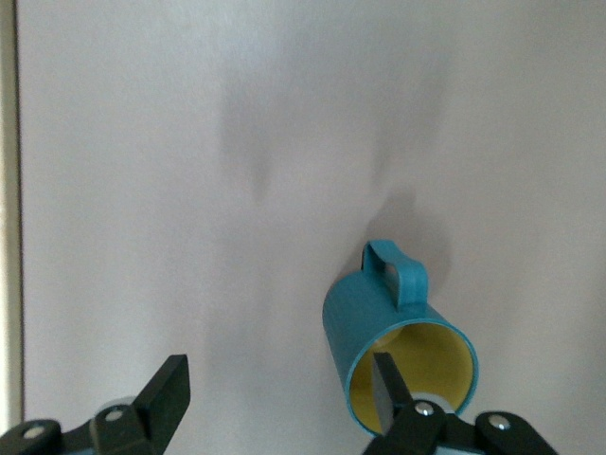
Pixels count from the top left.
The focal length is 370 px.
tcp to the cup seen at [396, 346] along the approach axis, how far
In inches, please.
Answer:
4.4 in
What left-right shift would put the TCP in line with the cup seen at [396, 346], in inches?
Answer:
right 3.2 in
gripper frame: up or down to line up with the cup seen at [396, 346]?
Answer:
down
